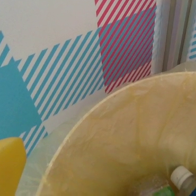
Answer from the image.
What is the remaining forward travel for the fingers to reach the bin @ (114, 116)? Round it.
9 cm.

